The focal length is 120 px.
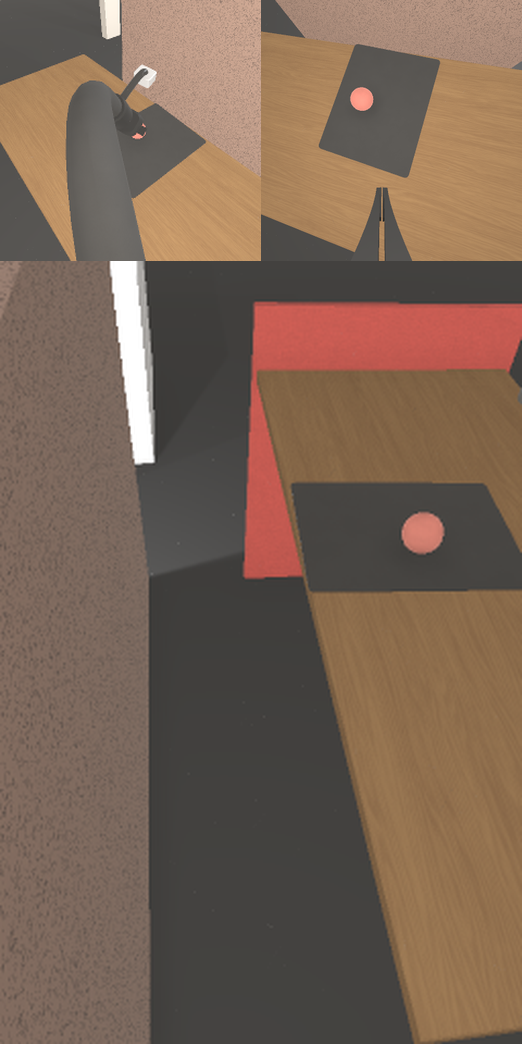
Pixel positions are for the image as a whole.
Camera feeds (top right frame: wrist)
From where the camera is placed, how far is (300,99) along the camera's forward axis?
0.398m

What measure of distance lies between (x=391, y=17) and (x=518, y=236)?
0.928 m

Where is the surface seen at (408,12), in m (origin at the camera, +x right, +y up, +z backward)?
(0.069, 0.548, -0.592)

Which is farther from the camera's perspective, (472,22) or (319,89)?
(472,22)

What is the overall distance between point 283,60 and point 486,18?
83.9 centimetres

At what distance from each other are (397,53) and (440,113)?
0.242 meters

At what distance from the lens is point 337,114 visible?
15.24 inches

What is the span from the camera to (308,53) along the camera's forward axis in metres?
0.423

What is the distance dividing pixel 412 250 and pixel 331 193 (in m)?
0.270

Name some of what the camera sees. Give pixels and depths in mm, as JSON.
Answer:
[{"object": "ball", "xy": [361, 99], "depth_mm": 327}]

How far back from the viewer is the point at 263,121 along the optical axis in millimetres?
387

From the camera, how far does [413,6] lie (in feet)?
1.851

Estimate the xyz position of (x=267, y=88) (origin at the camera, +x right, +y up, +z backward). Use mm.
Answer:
(-455, 151, -404)

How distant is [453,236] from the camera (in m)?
0.341

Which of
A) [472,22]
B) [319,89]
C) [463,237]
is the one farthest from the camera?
[472,22]

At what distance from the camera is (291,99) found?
0.398 m

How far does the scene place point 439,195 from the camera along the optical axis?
1.167ft
